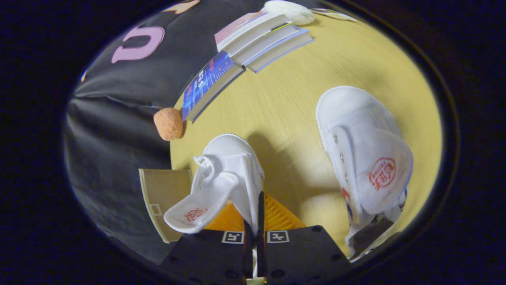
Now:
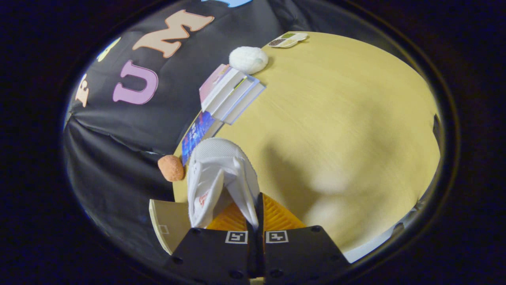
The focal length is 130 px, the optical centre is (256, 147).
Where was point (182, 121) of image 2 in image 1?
[188, 70]
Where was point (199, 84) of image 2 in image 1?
[215, 31]
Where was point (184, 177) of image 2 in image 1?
[182, 135]
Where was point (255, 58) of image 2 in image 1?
[302, 11]
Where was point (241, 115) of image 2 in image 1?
[274, 63]
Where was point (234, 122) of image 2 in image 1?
[262, 70]
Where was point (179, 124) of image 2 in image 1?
[184, 73]
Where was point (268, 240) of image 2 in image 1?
on the gripper
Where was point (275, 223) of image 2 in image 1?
on the gripper
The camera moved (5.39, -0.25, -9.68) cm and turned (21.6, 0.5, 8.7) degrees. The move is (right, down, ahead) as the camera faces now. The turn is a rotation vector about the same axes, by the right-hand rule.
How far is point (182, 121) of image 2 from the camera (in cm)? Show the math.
Same point in image 1: (188, 70)
Lens distortion: too large to triangulate
Depth ≈ 72.8 cm
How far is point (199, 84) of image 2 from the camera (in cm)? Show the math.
Same point in image 1: (215, 31)
Lens distortion: too large to triangulate
Depth ≈ 59.2 cm
